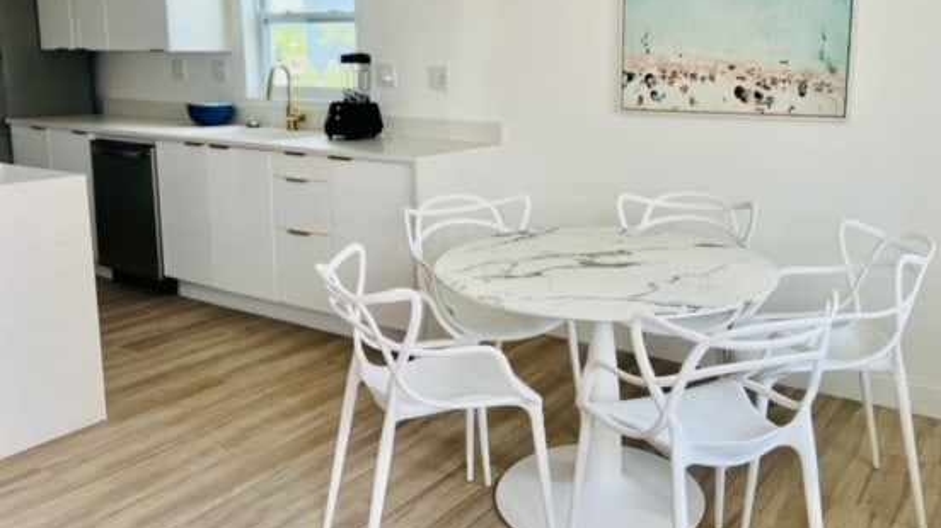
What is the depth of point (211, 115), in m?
4.340
